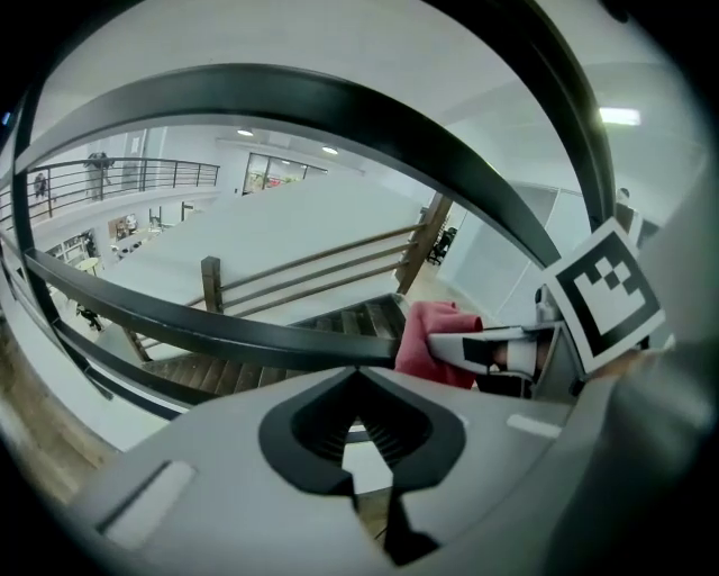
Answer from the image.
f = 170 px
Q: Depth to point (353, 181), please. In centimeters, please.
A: Maybe 127.2 centimeters.
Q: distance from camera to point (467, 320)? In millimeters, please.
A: About 137 millimeters.
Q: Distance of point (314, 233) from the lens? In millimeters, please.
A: I'd say 1416 millimeters.
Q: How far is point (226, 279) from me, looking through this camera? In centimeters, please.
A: The camera is 147.1 centimeters from point (226, 279).
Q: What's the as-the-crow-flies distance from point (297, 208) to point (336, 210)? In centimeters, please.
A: I'd say 33.1 centimeters.
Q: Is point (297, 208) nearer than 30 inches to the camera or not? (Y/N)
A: N
